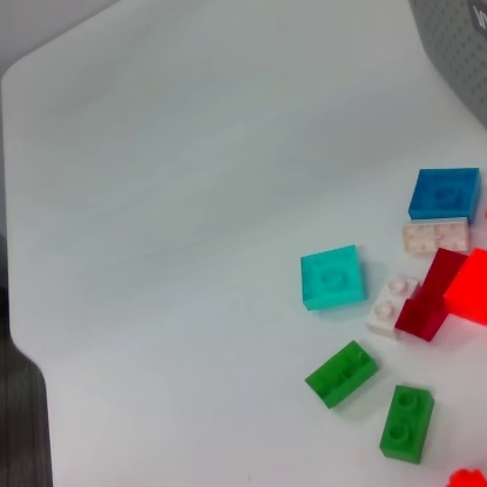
the teal block located at (332, 277) width across = 1.3 inches.
the teal block located at (332, 277) depth = 15.1 inches.
real distance the teal block located at (332, 277) to the blue block located at (444, 193) = 3.0 inches.
